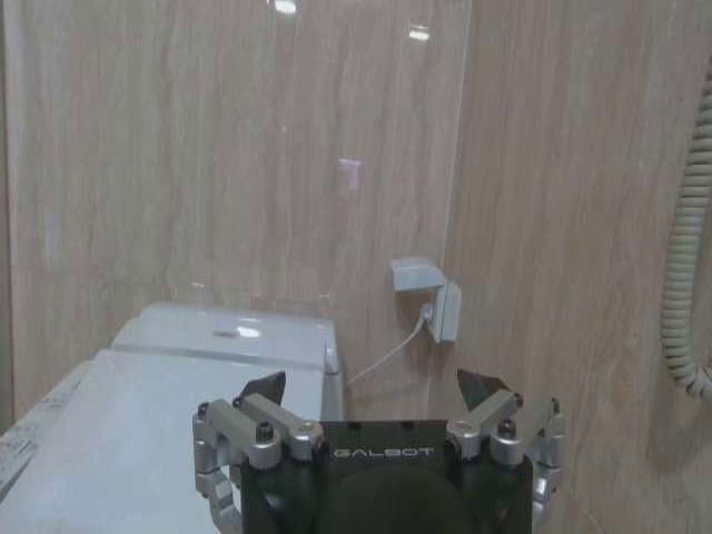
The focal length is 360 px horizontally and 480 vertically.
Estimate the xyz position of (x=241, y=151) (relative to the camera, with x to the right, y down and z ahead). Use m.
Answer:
(-0.284, -0.218, 0.881)

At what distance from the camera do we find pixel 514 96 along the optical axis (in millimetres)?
656

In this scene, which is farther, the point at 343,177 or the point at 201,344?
the point at 343,177

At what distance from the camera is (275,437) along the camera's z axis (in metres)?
0.131

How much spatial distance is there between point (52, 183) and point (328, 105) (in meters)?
0.680

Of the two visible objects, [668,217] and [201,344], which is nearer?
[668,217]

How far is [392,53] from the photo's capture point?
2.894 feet

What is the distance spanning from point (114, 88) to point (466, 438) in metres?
1.022

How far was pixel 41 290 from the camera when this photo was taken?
34.88 inches

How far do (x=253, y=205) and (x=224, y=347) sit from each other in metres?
0.337

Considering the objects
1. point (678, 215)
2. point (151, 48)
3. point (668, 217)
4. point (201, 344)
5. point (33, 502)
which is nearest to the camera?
point (678, 215)

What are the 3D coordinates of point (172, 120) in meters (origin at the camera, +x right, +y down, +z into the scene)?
(-0.445, -0.271, 0.864)

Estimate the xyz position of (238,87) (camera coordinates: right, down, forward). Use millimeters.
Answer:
(-287, -331, 864)

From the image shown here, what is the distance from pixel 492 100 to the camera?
0.741 meters

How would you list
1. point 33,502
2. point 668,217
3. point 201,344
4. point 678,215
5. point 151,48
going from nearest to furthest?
point 678,215 → point 668,217 → point 33,502 → point 201,344 → point 151,48

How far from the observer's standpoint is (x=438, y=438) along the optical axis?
134 mm

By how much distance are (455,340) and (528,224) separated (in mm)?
314

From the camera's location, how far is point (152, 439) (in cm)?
50.4

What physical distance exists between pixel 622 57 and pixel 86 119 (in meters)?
1.055

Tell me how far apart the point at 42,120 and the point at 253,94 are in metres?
0.499

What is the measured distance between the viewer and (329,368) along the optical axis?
70.0cm

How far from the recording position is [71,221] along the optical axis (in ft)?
2.875
